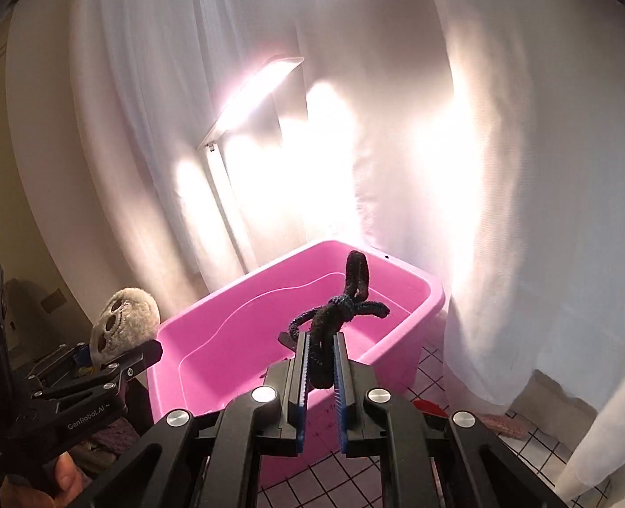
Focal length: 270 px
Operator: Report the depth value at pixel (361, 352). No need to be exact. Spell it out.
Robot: Forty-six centimetres
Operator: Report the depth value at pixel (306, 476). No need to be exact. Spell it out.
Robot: Twenty-eight centimetres
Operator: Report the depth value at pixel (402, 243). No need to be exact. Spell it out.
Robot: Forty centimetres
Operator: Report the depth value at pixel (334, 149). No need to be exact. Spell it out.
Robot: Thirty-six centimetres
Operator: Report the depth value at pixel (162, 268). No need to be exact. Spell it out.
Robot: Fifty-six centimetres
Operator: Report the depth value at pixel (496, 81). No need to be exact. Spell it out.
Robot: Twelve centimetres
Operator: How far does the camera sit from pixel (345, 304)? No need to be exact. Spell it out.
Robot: Thirteen centimetres
